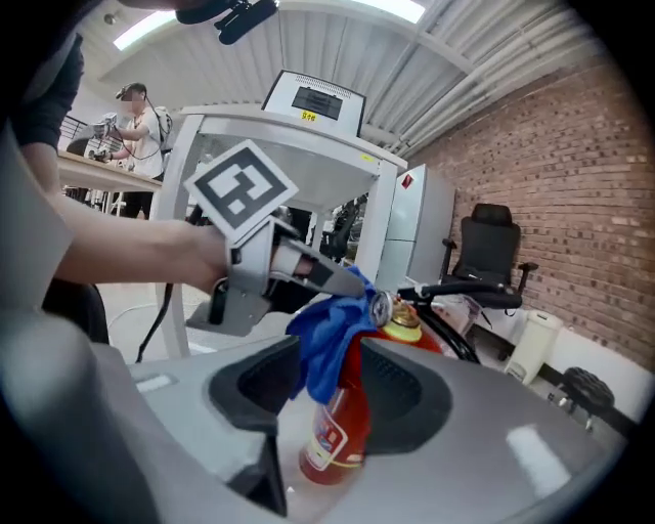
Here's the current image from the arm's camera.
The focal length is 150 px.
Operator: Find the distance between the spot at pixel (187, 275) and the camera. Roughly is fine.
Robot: That's 4 in.
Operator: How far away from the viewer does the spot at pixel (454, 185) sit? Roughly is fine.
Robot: About 59 in from the camera.
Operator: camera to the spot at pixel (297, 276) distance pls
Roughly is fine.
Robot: It's 6 in away.
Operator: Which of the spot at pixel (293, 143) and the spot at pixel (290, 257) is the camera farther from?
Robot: My answer is the spot at pixel (293, 143).
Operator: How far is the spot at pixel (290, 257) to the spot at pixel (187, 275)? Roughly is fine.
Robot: Straight line: 4 in.
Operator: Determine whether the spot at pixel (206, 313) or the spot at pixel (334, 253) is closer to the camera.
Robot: The spot at pixel (206, 313), I think.
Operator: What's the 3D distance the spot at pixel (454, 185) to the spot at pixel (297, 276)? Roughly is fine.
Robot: approx 91 in
